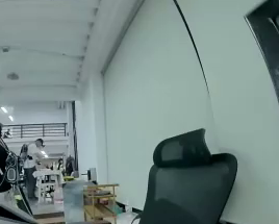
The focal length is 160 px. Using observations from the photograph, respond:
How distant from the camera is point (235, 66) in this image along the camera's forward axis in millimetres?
774

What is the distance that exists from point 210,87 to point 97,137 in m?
1.85

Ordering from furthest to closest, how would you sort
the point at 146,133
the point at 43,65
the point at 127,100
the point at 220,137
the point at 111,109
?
the point at 43,65, the point at 111,109, the point at 127,100, the point at 146,133, the point at 220,137

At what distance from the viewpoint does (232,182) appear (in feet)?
1.73

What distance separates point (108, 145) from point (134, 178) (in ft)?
2.96

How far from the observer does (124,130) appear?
73.07 inches

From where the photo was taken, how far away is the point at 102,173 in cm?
219.1

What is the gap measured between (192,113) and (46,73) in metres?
2.95

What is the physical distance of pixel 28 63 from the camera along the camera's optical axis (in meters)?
2.47

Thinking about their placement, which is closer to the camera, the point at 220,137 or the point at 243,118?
the point at 243,118

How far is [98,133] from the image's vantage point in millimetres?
2374

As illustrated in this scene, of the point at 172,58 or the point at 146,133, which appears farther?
the point at 146,133

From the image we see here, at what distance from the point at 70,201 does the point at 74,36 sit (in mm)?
2454

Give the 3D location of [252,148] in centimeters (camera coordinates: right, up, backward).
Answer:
(50.9, -12.8, -64.8)

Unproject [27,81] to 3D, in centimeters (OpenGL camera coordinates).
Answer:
(-228.7, 78.3, -293.3)

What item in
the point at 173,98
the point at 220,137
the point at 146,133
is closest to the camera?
the point at 220,137

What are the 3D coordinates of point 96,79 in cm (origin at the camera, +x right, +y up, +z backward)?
(-70.5, 56.4, -268.2)

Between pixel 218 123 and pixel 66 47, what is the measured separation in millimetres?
2517

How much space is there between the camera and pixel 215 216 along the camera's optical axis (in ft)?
1.60

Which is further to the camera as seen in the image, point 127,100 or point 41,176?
point 41,176

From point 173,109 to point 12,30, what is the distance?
234.8 cm

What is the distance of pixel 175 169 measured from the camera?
2.658 ft

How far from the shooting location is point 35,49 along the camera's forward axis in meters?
2.28
